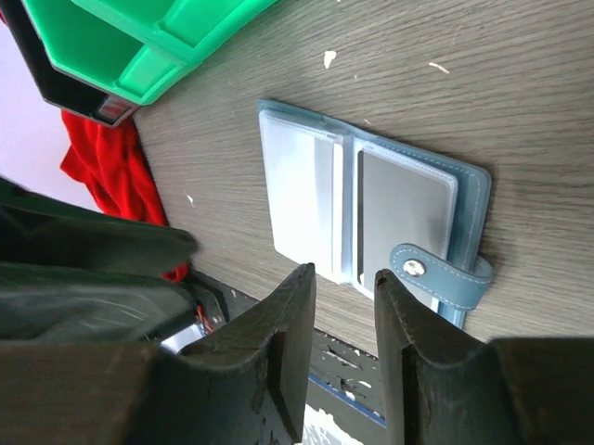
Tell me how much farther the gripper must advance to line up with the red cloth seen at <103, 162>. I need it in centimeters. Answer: 26.7 cm forward.
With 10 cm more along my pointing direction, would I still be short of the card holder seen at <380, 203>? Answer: no
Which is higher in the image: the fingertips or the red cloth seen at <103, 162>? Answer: In the image, the red cloth seen at <103, 162> appears higher than the fingertips.
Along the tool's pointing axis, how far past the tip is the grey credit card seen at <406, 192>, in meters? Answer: 0.047 m in the pointing direction.
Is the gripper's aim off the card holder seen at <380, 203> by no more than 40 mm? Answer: yes
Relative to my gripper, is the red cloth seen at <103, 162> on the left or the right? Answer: Confirmed: left.
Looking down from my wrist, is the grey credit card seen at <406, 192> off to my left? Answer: no
